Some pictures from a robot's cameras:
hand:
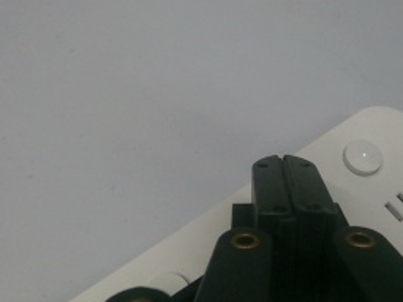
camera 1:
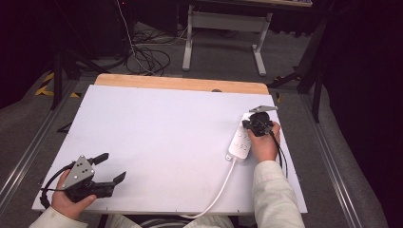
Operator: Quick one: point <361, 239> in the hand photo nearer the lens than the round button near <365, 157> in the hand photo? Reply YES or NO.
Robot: YES
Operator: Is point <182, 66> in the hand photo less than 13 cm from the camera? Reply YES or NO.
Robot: NO
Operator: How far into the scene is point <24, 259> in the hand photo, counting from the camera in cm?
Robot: about 14.0 cm
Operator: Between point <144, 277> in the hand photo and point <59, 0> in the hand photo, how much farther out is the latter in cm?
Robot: about 12.6 cm
